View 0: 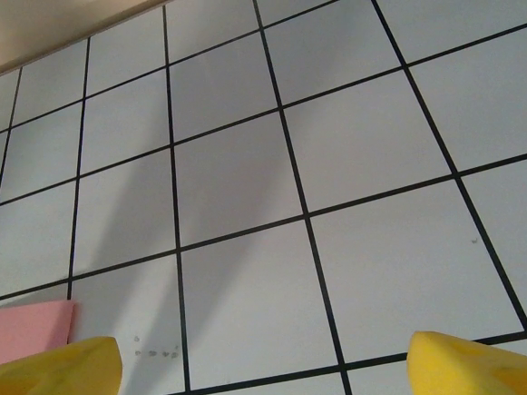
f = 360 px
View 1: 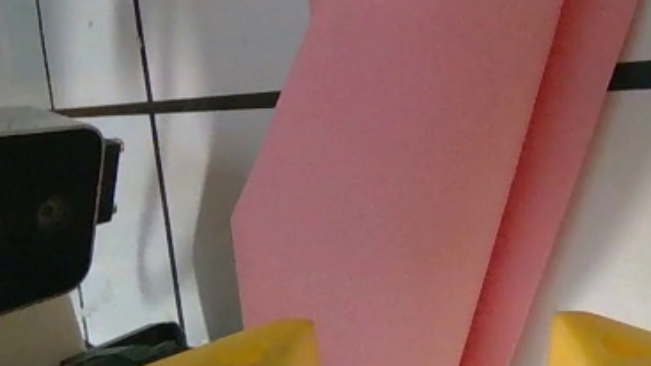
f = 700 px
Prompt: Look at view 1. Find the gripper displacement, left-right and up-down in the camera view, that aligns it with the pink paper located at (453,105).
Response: Shift it 0.4 cm to the right and 2.3 cm up.

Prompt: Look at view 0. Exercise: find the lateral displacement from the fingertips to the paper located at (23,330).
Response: Maybe 19.0 cm to the left.

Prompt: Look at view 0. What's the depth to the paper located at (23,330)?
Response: 28.8 cm, roughly.

